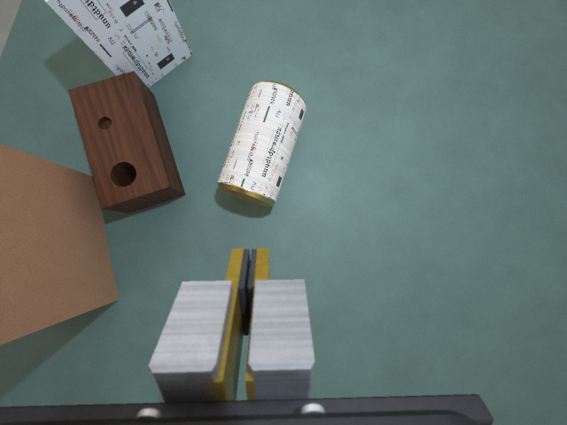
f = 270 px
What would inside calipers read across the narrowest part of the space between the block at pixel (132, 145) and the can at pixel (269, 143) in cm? 4.5 centimeters
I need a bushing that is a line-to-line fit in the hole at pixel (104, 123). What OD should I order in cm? 1.4 centimeters
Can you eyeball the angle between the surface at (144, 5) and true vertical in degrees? 0°
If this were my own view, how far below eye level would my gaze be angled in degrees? 84°
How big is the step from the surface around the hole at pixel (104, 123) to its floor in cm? 0.7 centimeters
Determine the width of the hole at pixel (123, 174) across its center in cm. 2.6 centimeters
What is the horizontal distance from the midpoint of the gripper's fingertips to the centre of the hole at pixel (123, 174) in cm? 16.6 centimeters
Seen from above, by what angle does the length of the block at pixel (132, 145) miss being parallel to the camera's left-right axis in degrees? 71°
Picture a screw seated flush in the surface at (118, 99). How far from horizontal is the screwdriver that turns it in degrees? 90°
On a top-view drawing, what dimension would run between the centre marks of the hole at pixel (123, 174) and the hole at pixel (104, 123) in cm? 5.8 centimeters
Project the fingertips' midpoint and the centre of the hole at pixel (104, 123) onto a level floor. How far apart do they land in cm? 21.4 centimeters
